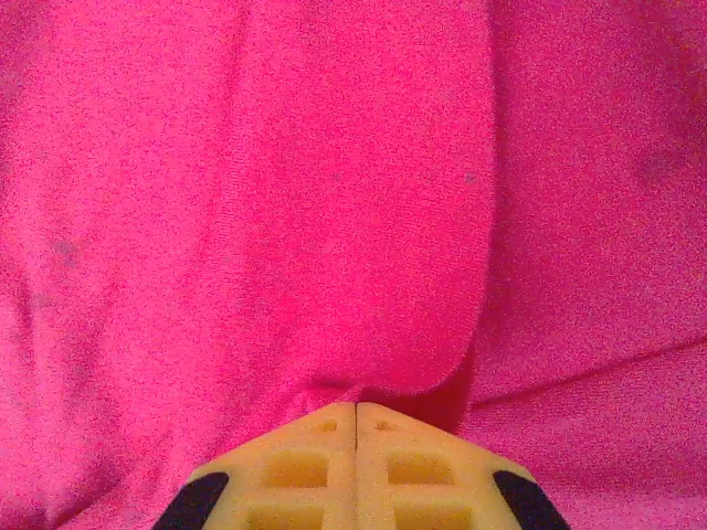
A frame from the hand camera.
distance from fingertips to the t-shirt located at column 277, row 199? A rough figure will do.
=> 6 cm.
